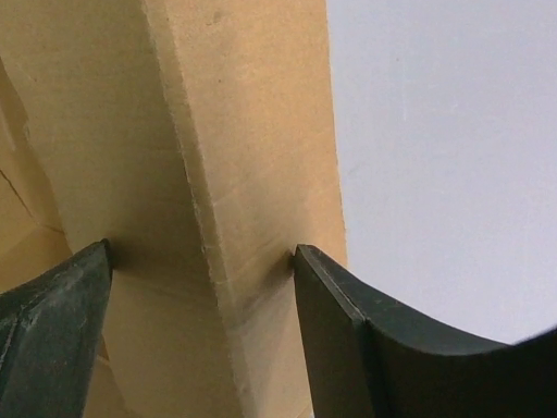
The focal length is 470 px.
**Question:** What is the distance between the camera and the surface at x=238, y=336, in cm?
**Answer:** 13.5 cm

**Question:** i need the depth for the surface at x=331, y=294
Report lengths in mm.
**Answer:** 101 mm

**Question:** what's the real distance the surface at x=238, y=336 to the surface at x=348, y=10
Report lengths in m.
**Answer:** 0.451 m

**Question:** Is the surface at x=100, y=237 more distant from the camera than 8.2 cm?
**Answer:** Yep

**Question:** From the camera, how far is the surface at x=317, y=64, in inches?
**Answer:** 5.7 in

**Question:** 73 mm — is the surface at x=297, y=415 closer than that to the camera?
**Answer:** Nope

